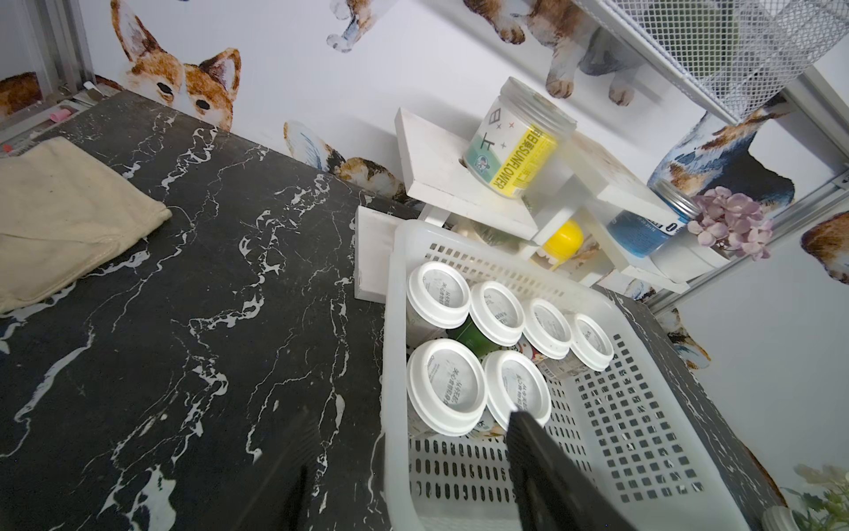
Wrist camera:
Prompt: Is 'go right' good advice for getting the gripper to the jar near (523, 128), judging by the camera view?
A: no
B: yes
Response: B

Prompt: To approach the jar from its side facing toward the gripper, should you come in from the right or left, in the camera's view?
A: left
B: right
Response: A

